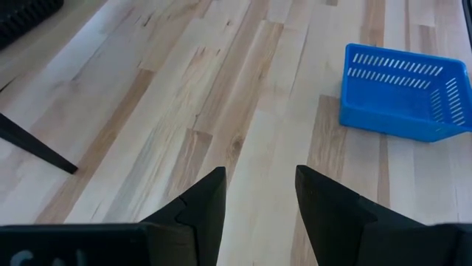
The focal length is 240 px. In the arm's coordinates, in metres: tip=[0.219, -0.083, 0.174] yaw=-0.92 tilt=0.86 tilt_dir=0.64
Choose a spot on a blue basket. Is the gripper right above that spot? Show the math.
Blue basket: pixel (407, 96)
Spot straight below the gripper: (245, 233)
Offset right in the image: about 0.251 m
Offset up in the image: about 0.195 m
Image right, in the arm's axes = (cos(yaw), sin(yaw)) = (cos(-0.92), sin(-0.92)) = (0.606, -0.796)
Image up, in the arm's axes = (-sin(yaw), cos(yaw)) = (0.796, 0.606)
Move = offset right * image right + offset up * image up = 0.251 * (0.606, -0.796) + 0.195 * (0.796, 0.606) = (0.307, -0.082) m
Target = tip + move = (0.219, -0.083) + (0.307, -0.082) = (0.526, -0.165) m
Length of the move = sqrt(0.307^2 + (-0.082)^2) = 0.318 m
Lined up (within 0.02 m)? 0.318 >= 0.02, so no
